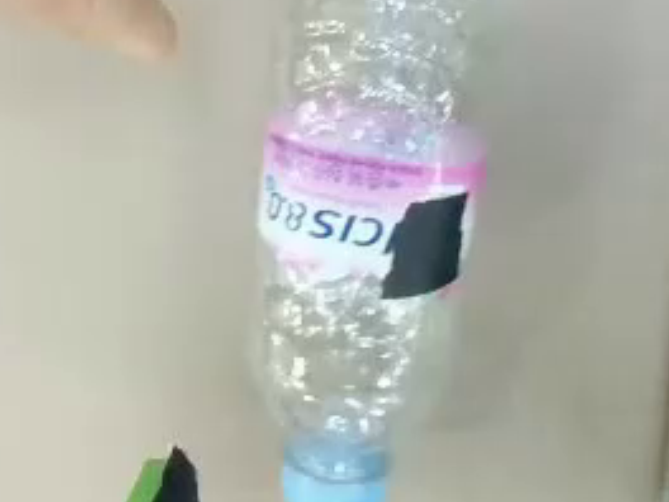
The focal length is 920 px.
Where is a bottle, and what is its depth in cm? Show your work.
Position in the image: (373, 166)
Edges: (259, 201), (473, 224)
Span in pixels = √((473 − 259)² + (224 − 201)²) = 215 px
Actual span ≈ 5.3 cm
Depth = focal length × actual span ÷ span in pixels = 920 × 5.3 ÷ 215 = 22.7 cm
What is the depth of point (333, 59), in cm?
21.1
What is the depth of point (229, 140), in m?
0.265
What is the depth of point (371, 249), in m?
0.217
